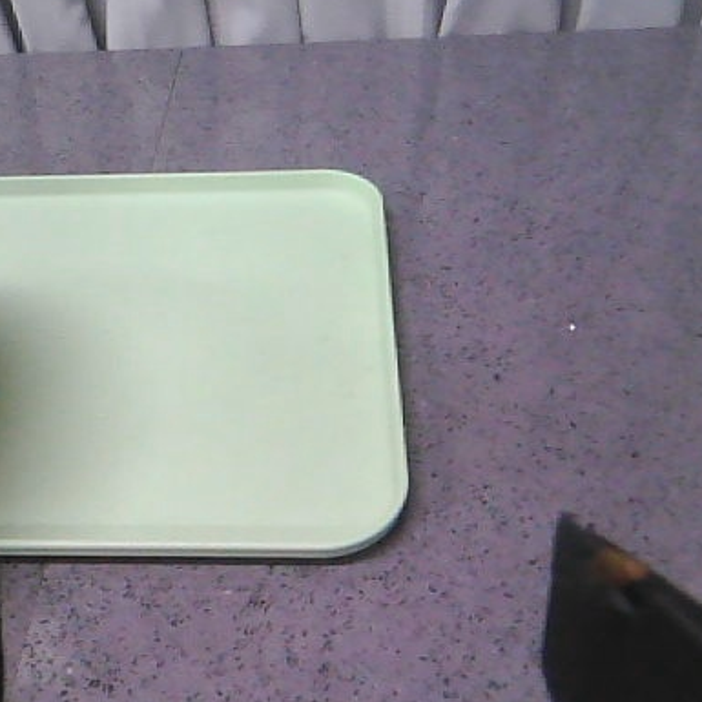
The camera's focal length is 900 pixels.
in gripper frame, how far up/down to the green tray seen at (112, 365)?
Down by 3.1 inches.
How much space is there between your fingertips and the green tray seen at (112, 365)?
12.5 inches.
